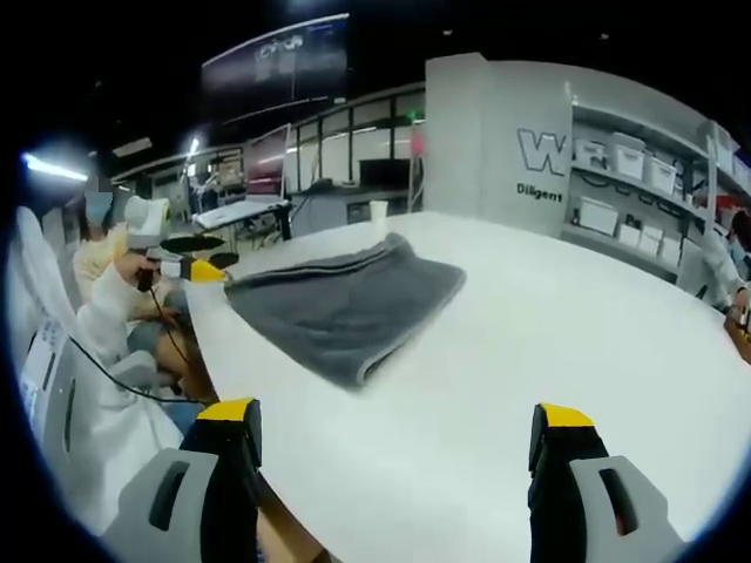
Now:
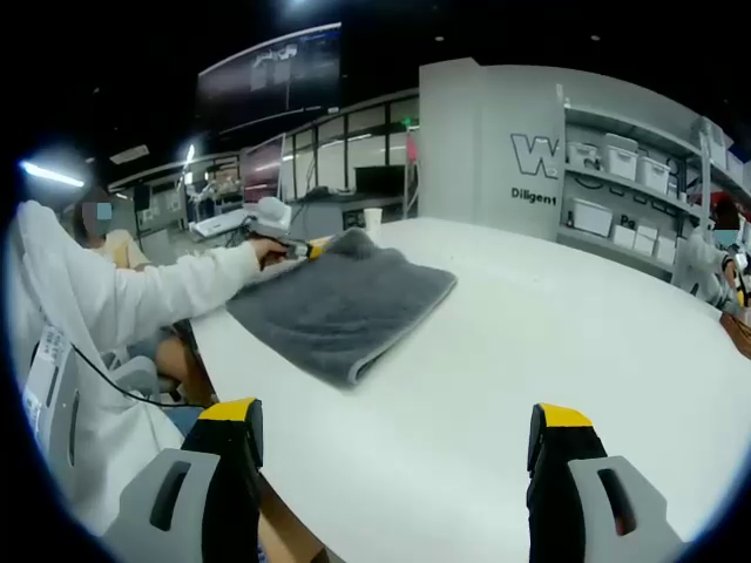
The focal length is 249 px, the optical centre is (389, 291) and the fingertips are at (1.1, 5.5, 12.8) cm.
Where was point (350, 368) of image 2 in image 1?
[358, 367]
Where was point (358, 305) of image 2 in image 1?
[366, 302]
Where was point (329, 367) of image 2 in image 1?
[336, 366]
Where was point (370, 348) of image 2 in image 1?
[378, 347]
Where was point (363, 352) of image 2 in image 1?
[371, 351]
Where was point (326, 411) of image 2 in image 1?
[332, 411]
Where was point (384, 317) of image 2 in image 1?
[392, 314]
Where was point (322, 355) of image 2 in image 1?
[328, 354]
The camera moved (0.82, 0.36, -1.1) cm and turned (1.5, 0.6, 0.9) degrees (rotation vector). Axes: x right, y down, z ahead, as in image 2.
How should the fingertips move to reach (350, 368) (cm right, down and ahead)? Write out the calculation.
In image 1: (358, 367)
Lens distortion: small
Corrected for the turn = (358, 367) rotated by (-1.5, -0.6, -0.9) degrees = (356, 375)
Shift in y = 375 - 368 = 7 px, too small to triangulate
Depth ≈ 25.2 cm
Right of the camera ≈ -4.1 cm
Down from the camera ≈ 8.1 cm
Offset = (right, down, depth) - fingertips = (-4.1, 8.1, 25.2) - (1.1, 5.5, 12.8) = (-5.2, 2.6, 12.4) cm
Between the fingers? no
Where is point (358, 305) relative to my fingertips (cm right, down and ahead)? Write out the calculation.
In image 1: (366, 302)
Lens distortion: small
Corrected for the turn = (366, 302) rotated by (-1.5, -0.6, -0.9) degrees = (364, 309)
Shift in x = 364 - 358 = 6 px, too small to triangulate
Depth ≈ 38.2 cm
Right of the camera = (x - centre x) × depth / focal length = (358 - 389) × 38.2 / 249 = -4.8 cm
Down from the camera = (y - centre y) × depth / focal length = (305 - 291) × 38.2 / 249 = 2.1 cm
Offset = (right, down, depth) - fingertips = (-4.8, 2.1, 38.2) - (1.1, 5.5, 12.8) = (-5.9, -3.4, 25.4) cm
Between the fingers? no
